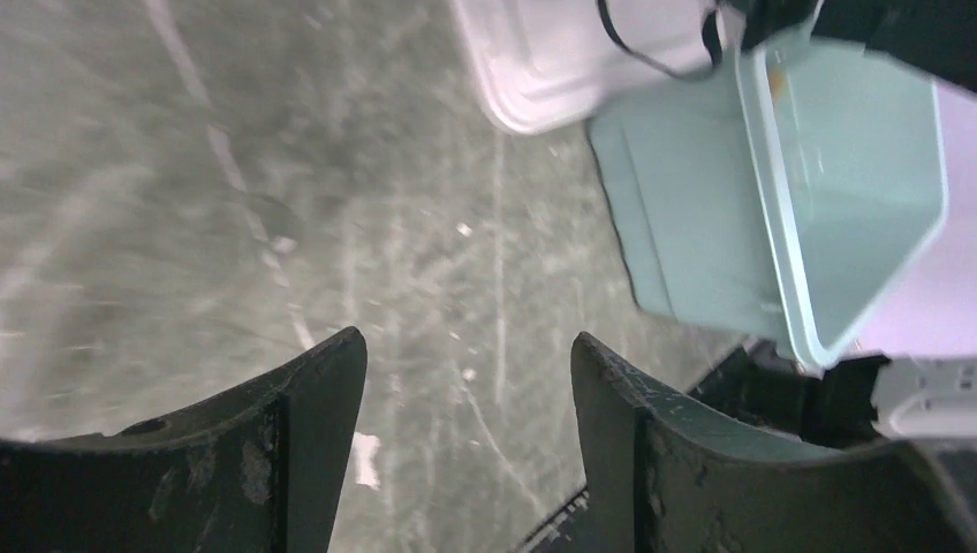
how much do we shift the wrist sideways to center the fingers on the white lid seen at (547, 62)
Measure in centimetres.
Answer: 4.5 centimeters right.
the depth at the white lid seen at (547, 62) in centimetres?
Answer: 34.3 centimeters.
